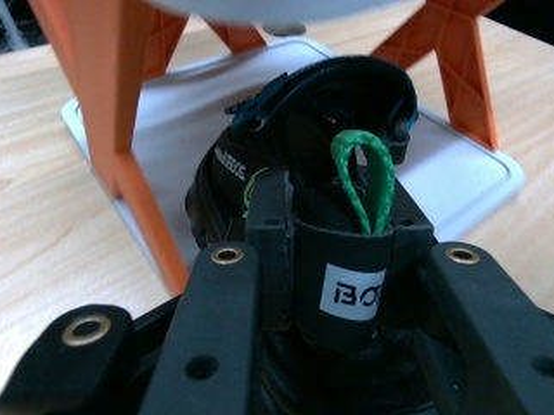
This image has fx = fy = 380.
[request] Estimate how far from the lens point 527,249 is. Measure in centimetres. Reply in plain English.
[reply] Point 527,249 sits 22.5cm from the camera.
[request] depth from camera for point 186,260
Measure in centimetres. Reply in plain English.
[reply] The z-distance from the camera to point 186,260 is 20.4cm.
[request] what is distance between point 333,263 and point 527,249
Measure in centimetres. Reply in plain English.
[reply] Straight-line distance, point 333,263 to point 527,249: 20.4cm.
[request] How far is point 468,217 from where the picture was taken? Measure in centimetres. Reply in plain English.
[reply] The range from the camera to point 468,217 is 22.7cm.
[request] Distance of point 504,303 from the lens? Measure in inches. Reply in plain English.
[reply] The distance from the camera to point 504,303 is 2.4in.
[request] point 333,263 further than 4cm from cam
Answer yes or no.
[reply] Yes.
